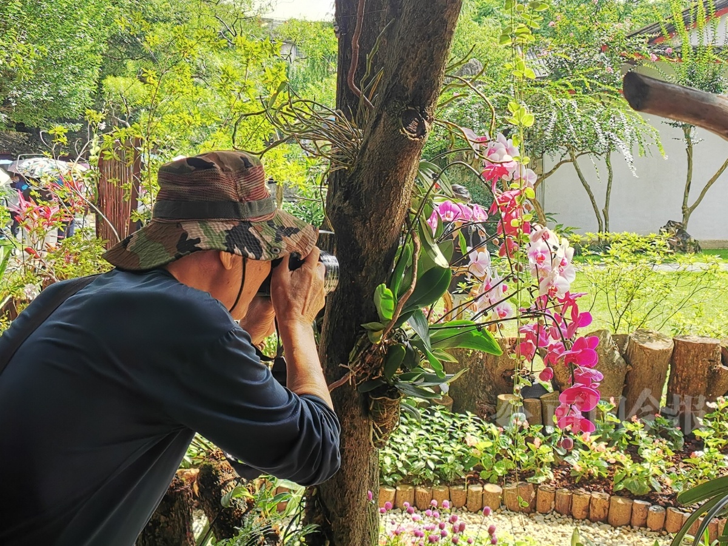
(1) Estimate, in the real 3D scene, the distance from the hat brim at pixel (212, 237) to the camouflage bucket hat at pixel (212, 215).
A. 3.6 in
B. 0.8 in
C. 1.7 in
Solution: C.
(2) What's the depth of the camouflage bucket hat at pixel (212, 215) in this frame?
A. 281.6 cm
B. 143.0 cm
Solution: B.
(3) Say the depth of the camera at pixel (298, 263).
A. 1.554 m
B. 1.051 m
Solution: A.
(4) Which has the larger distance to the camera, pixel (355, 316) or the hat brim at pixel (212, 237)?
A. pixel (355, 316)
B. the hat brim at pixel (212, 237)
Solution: A.
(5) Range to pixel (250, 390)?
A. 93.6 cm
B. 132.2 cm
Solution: B.
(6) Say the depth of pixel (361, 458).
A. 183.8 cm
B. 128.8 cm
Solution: A.
